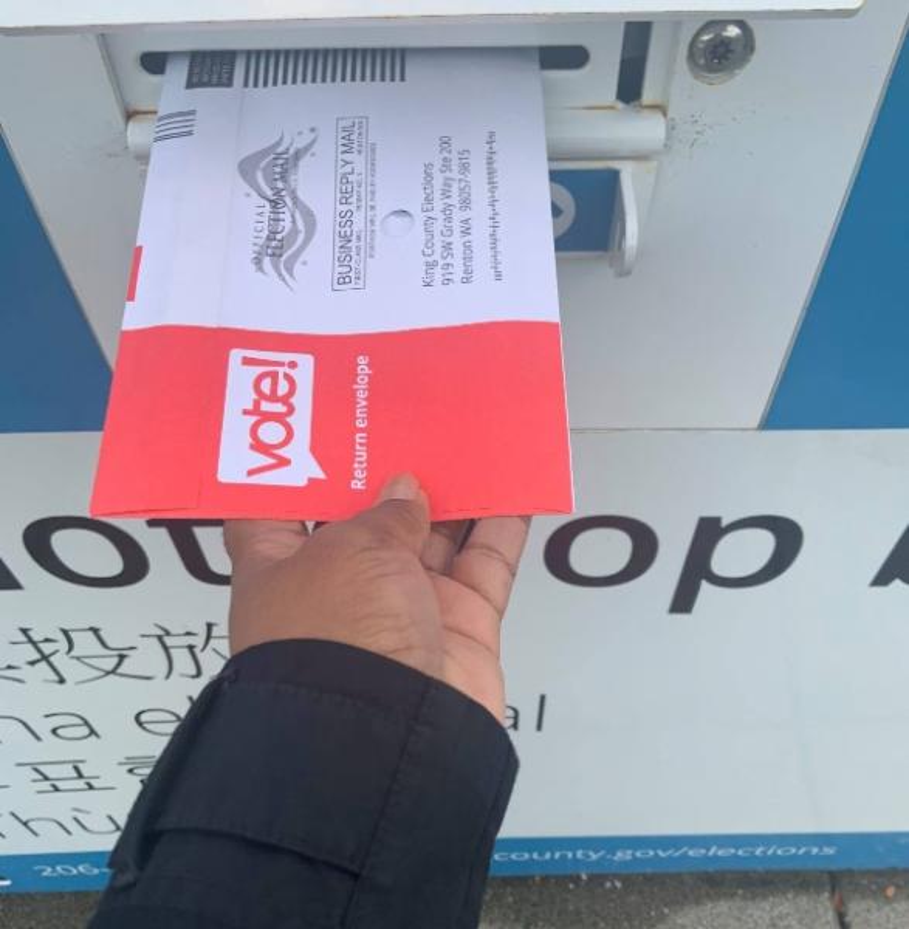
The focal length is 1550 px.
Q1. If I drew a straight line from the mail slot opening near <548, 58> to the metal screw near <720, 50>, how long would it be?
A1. 7.2 cm

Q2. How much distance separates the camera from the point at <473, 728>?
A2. 59.2 cm

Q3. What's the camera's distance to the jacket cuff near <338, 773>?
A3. 56.6 cm

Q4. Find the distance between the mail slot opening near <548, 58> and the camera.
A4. 60.6 cm

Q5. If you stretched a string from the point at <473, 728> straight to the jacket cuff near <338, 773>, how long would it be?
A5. 5.8 cm

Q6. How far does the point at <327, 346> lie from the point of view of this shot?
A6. 56.2 cm

